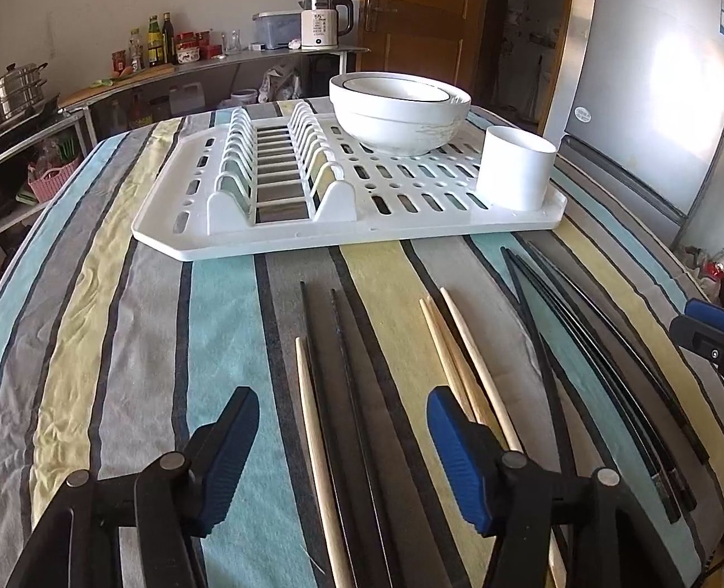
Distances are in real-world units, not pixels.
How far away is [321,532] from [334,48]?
1.439 metres

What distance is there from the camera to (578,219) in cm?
31.5

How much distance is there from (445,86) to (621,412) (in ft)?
1.250

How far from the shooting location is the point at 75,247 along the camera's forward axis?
8.84 inches

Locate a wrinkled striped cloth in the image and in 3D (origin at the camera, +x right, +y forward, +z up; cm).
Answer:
(125,359), at (-13.3, 15.8, -3.7)

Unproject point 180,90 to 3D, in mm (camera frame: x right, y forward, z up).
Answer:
(-762, 1127, 886)

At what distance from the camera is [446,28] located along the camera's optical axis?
1338 mm

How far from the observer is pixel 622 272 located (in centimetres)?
26.0

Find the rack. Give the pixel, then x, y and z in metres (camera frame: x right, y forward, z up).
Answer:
(404, 226), at (0.031, 0.242, 0.049)

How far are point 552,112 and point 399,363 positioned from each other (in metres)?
3.126

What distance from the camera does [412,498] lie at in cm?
12.7

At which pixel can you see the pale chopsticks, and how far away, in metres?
(465,365), 0.175 metres

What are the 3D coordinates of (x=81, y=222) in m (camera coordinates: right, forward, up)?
(-0.277, 0.251, 0.074)

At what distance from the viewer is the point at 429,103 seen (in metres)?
0.278

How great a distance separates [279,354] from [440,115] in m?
0.262

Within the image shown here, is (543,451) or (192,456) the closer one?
(192,456)

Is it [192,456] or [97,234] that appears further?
[97,234]

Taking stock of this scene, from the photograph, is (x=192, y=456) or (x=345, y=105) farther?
(x=345, y=105)

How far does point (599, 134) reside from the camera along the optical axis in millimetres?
770

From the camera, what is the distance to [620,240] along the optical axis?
301 mm

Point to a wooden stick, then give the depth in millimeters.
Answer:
(317,448), 137 millimeters
